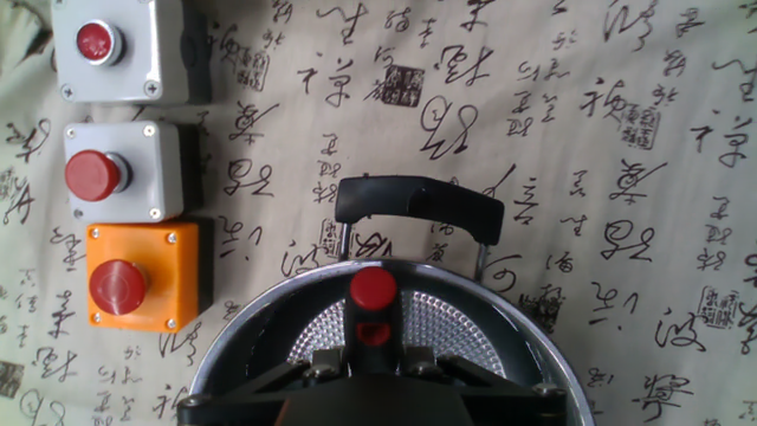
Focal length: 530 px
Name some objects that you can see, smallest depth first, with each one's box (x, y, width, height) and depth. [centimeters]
orange push button box: [86, 221, 126, 112]; 39.6 cm
metal pot: [190, 176, 404, 249]; 43.4 cm

